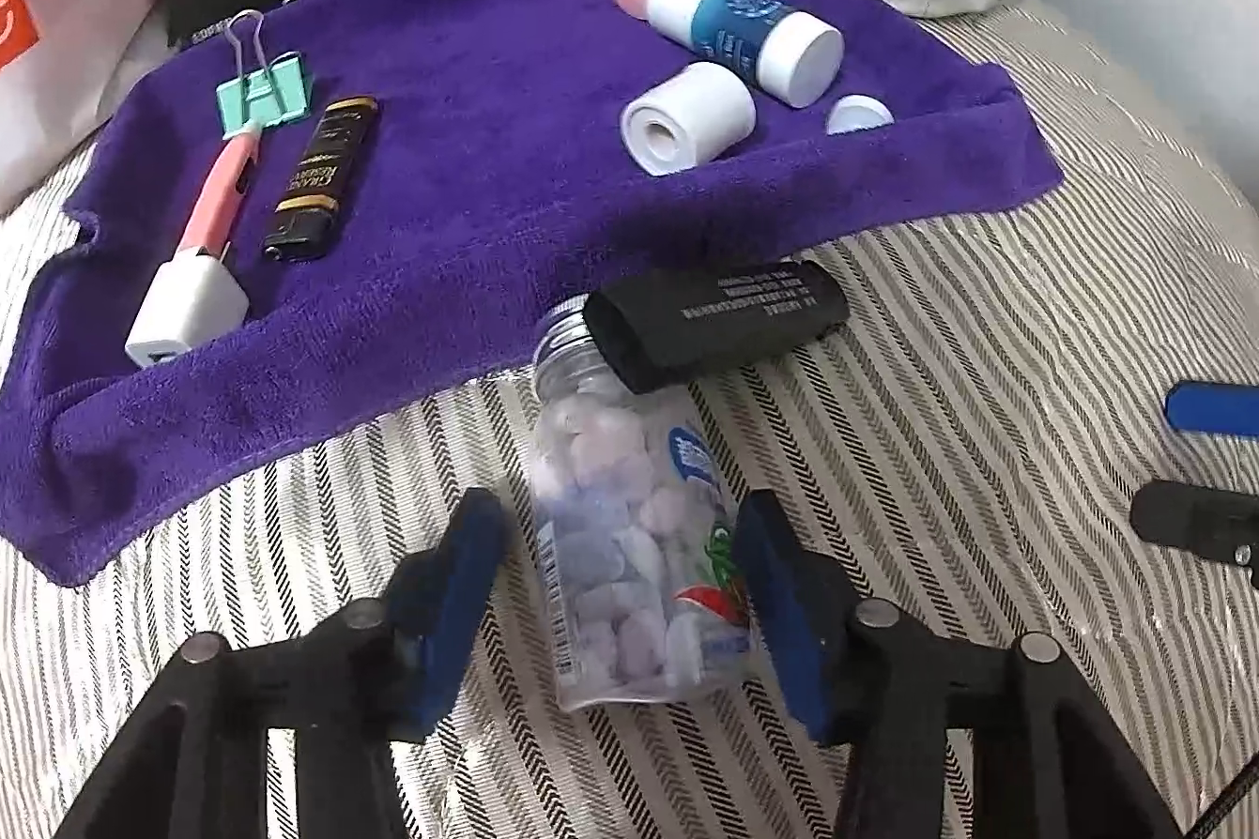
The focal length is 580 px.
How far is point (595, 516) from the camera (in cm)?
9.7
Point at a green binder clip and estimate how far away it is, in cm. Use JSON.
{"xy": [270, 96], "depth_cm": 19.0}
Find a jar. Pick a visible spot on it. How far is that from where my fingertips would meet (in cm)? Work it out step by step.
Where the fingertips would meet: pixel (618, 504), depth ≈ 13.1 cm
Jar: pixel (625, 485), depth ≈ 9.8 cm
Forward = object depth - fingertip depth = 9.8 - 13.1 = -3.3 cm
Right of the fingertips ≈ 0.1 cm
Down from the fingertips ≈ -1.2 cm
Total distance = √(forward² + right² + down²) = √((-3.3)² + 0.1² + (-1.2)²) = 3.5 cm
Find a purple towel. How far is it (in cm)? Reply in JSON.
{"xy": [499, 197], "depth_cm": 17.0}
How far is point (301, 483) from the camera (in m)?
0.127
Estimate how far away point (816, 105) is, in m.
0.199
